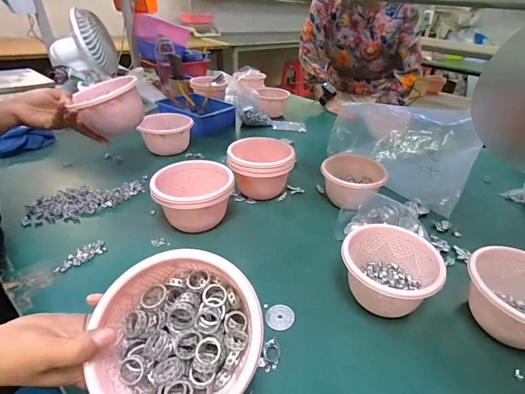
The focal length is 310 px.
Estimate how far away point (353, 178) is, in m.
0.666
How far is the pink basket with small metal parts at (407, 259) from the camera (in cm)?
48.9
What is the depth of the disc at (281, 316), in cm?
46.1
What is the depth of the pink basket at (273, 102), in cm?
123.3
